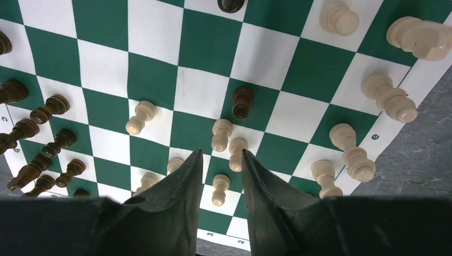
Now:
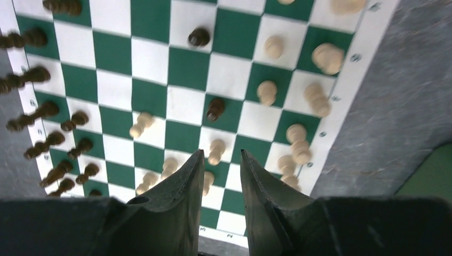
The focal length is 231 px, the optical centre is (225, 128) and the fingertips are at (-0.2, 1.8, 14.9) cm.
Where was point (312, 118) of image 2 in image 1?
[365, 117]
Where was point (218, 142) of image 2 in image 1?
[240, 142]
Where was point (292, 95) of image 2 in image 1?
[346, 86]
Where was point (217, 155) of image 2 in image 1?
[238, 157]
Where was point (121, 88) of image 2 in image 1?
[113, 67]
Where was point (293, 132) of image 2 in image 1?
[338, 133]
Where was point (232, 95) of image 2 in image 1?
[265, 83]
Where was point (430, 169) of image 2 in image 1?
out of view
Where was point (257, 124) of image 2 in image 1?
[292, 121]
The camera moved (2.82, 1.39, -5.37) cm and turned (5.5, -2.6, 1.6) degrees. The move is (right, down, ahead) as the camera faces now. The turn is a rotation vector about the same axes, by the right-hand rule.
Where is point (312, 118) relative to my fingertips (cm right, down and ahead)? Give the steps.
Same point in image 1: (365, 117)
Lens distortion: small
Without the rotation = (365, 117) rotated by (-5.5, 2.6, -1.6) degrees = (380, 135)
Shift in x = 380 − 312 = 68 px
Pixels from centre = 380 − 225 = 155 px
Depth = (focal length × move right − pixels from centre × move ahead) / shift = (231 × 2.82 − 155 × (-5.37)) / 68 = (651.42 − (-832.35)) / 68 = 1483.77 / 68 = 21.8 cm
Right of the camera = (x − centre x) × depth / focal length = (312 − 225) × 21.8 / 231 = 8.2 cm
Down from the camera = (y − centre y) × depth / focal length = (118 − 128) × 21.8 / 231 = -0.9 cm
From the fingertips = (right, down, depth) − fingertips = (8.2, -0.9, 21.8) − (-0.2, 1.8, 14.9) = (8.4, -2.7, 6.9) cm
Would the fingertips close on that exact spot? no
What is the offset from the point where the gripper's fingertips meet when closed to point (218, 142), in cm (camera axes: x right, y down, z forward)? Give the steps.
Same point in image 1: (240, 142)
Lens distortion: small
Without the rotation = (240, 142) rotated by (-5.5, 2.6, -1.6) degrees = (251, 164)
Shift in x = 251 − 218 = 33 px
Pixels from centre = 251 − 225 = 26 px
Depth = (focal length × move right − pixels from centre × move ahead) / shift = (231 × 2.82 − 26 × (-5.37)) / 33 = (651.42 − (-139.62)) / 33 = 791.04 / 33 = 24.0 cm
Right of the camera = (x − centre x) × depth / focal length = (218 − 225) × 24.0 / 231 = -0.7 cm
Down from the camera = (y − centre y) × depth / focal length = (142 − 128) × 24.0 / 231 = 1.5 cm
From the fingertips = (right, down, depth) − fingertips = (-0.7, 1.5, 24.0) − (-0.2, 1.8, 14.9) = (-0.5, -0.3, 9.1) cm
Would the fingertips close on that exact spot? no
